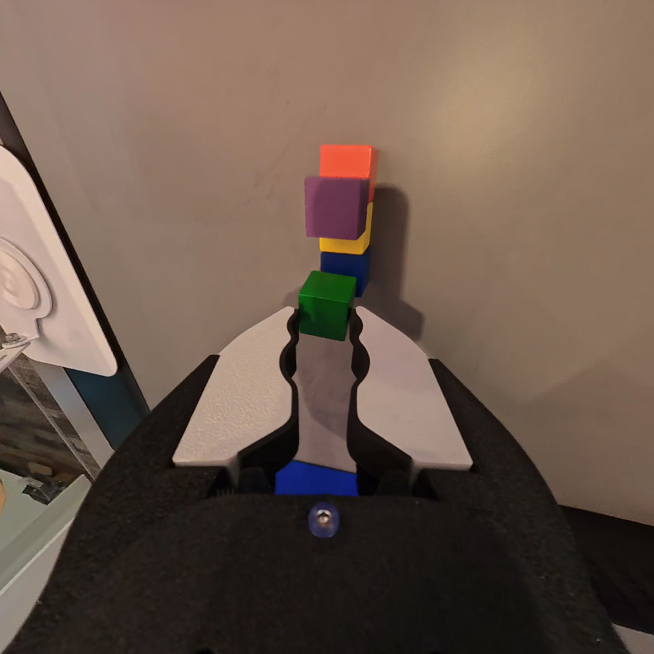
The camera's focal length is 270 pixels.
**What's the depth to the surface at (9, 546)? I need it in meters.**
I'd estimate 2.195 m.

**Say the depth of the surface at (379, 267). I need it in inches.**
Roughly 7.0 in from the viewpoint.

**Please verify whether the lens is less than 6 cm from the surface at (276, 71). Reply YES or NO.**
NO

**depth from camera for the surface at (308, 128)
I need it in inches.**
Its depth is about 6.0 in.

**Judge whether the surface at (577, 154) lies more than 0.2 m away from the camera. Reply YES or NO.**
NO

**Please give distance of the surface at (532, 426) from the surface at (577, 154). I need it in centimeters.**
About 17.3 cm.

